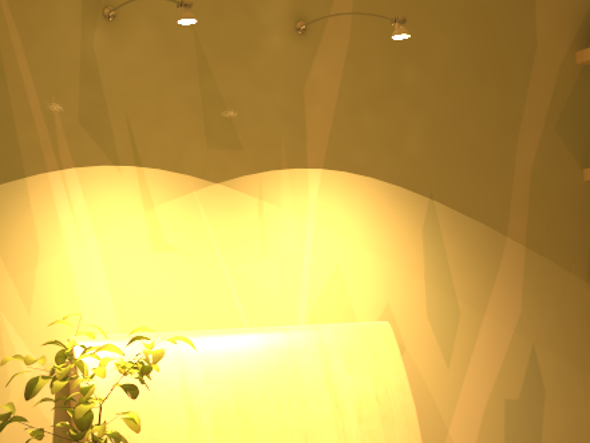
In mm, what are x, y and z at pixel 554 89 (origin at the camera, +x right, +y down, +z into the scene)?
(865, -440, 4117)

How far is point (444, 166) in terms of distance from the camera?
3.86m

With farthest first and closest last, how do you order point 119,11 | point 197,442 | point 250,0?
point 250,0 → point 119,11 → point 197,442

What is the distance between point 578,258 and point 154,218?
5.08 ft

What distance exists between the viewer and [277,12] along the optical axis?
361cm

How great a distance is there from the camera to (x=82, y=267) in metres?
3.21

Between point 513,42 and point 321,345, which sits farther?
point 513,42

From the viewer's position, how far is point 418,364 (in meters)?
3.72

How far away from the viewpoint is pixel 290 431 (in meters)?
3.27

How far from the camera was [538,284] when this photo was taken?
3994 millimetres

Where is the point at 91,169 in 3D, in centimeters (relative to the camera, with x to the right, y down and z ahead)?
(-56, -14, 326)

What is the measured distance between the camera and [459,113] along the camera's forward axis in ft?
12.8

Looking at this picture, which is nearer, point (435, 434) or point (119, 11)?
point (119, 11)

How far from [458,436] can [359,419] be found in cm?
51

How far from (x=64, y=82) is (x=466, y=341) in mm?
1516

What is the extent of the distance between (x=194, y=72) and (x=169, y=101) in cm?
12

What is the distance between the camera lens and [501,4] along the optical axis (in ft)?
13.3

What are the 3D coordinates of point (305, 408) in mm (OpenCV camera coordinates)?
(30, 527, 3325)

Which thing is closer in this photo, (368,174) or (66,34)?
(66,34)

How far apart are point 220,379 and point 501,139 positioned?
1.34 meters

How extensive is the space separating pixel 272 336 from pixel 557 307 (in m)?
1.12

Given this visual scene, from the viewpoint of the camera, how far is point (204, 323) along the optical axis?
338 cm

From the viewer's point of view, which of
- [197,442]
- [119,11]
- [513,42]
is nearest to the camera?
[197,442]
